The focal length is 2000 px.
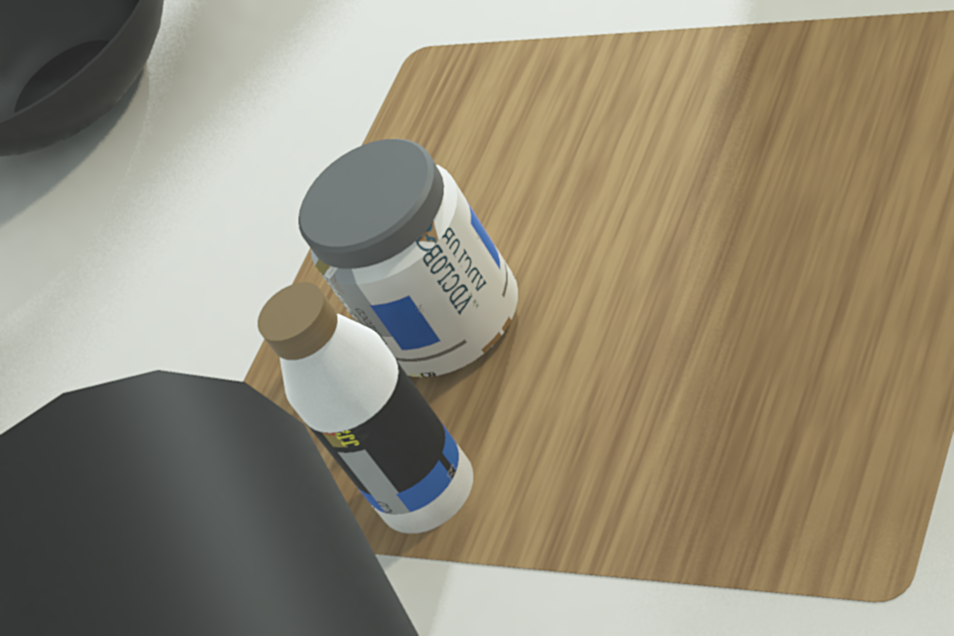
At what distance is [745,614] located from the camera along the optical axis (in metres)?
0.78

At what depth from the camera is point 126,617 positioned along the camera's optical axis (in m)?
0.41

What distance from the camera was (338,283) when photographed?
2.914 ft

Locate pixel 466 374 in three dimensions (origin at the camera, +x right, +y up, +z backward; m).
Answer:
(-0.005, -0.026, -0.925)

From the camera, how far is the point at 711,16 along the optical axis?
1015mm

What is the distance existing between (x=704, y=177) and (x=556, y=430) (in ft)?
0.49

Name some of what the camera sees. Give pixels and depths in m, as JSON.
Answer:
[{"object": "jar", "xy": [408, 255], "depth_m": 0.874}]

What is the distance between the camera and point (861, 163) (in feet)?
2.96

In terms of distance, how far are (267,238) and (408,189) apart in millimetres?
195

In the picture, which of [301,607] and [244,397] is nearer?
[301,607]

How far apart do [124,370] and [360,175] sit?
0.21 meters

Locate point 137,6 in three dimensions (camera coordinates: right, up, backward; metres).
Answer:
(-0.193, 0.177, -1.138)

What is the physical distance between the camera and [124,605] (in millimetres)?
414

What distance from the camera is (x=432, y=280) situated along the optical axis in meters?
0.88

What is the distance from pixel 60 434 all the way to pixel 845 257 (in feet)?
1.60

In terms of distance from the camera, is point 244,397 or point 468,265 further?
point 468,265

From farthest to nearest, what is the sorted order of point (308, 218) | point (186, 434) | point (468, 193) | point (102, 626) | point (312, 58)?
1. point (312, 58)
2. point (468, 193)
3. point (308, 218)
4. point (186, 434)
5. point (102, 626)

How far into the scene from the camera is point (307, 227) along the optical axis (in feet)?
2.92
